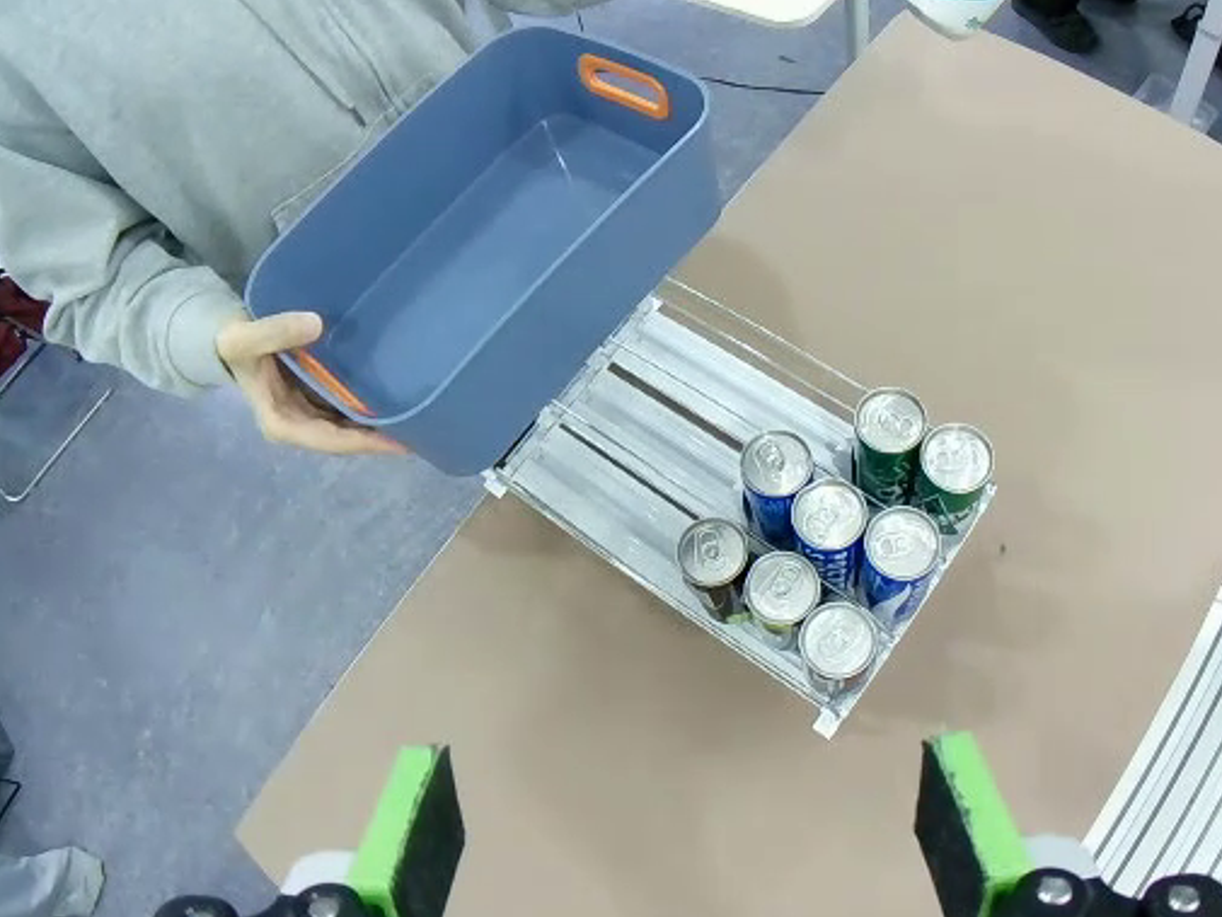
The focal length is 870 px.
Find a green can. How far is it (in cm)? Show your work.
Pixel: (959, 453)
Edges: (920, 460), (982, 492)
Span in pixels = √((982 - 920)² + (492 - 460)²) = 70 px
Physical span ≈ 4.9 cm
Distance = focal length × physical span / span in pixels = 870 × 4.9 / 70 = 60.9 cm
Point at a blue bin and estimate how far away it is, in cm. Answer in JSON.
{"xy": [470, 262], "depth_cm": 62.5}
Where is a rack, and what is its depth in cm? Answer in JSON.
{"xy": [630, 456], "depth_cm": 77.3}
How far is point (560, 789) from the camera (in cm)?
68.1
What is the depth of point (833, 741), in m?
0.66
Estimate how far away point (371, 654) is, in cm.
74.6
